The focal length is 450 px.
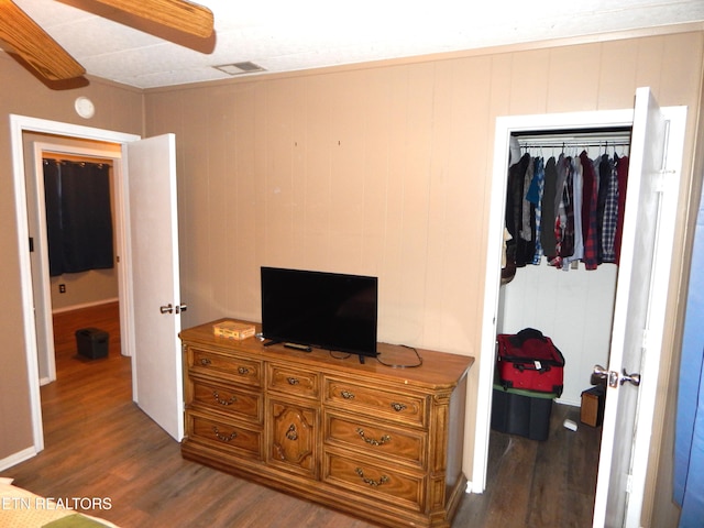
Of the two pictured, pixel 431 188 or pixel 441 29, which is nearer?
pixel 441 29

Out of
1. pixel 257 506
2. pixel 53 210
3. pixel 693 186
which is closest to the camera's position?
pixel 693 186

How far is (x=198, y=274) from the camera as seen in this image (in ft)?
10.9

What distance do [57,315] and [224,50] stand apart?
5369 millimetres

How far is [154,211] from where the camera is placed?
3.02 meters

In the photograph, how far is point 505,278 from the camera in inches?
130

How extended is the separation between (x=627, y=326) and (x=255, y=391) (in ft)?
6.27

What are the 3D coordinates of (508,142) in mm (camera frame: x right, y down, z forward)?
(825, -640, 2369)

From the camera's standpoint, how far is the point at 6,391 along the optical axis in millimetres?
2727

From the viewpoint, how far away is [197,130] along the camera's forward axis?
3.21 meters

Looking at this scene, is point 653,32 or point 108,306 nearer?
point 653,32

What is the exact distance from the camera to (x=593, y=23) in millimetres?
1980

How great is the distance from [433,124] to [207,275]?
6.27ft

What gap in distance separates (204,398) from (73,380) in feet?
6.55

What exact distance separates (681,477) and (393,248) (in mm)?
1667

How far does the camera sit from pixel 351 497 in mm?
2371

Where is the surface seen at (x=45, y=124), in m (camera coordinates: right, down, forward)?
(-1.92, -0.87, 2.83)

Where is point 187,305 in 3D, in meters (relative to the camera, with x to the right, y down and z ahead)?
(-1.25, 0.31, 3.41)

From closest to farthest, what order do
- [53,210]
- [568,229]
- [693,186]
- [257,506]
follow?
[693,186], [257,506], [568,229], [53,210]

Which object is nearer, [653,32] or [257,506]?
[653,32]

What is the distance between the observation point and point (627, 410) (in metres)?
1.94

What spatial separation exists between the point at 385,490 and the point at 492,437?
1288 millimetres

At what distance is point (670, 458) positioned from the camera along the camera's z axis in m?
2.01
